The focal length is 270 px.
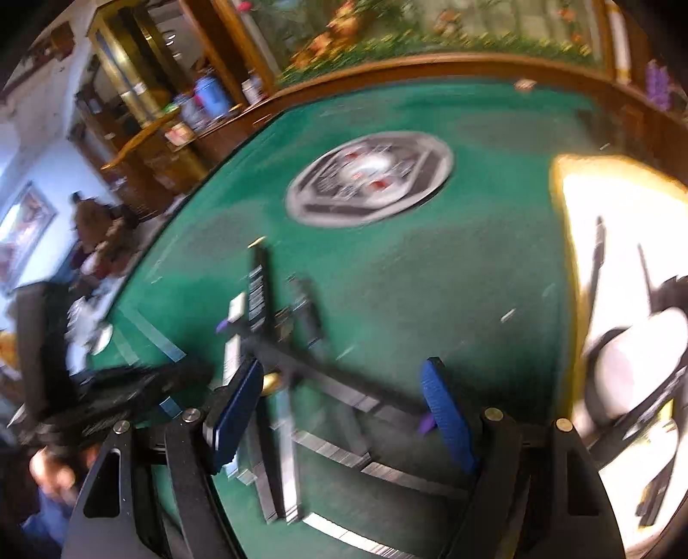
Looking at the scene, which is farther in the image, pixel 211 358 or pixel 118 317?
pixel 118 317

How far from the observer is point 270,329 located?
0.182m

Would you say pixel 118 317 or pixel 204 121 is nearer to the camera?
pixel 118 317

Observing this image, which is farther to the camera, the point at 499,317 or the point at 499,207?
the point at 499,207

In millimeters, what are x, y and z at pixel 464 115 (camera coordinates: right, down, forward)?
(183, -262, 303)

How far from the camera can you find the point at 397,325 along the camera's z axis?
6.39 inches

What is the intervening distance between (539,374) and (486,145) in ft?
0.849

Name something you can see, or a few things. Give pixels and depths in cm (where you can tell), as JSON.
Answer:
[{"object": "purple-capped marker", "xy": [344, 382], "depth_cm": 14.4}, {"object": "white bottle", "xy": [637, 344]}, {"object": "yellow-rimmed white tray", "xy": [582, 207]}]

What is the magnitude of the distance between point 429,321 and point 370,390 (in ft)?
0.181

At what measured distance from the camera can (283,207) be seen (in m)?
0.293

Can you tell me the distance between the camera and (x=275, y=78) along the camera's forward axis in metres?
1.144

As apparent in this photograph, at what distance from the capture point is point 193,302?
252 millimetres

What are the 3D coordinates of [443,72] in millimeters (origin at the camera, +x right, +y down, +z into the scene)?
(438, -946, 799)

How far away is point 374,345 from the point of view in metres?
0.160

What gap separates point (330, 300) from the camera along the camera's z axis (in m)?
0.192

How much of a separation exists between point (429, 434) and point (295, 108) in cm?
80.2

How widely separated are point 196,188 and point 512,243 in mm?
570

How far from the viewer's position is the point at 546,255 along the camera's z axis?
148 mm
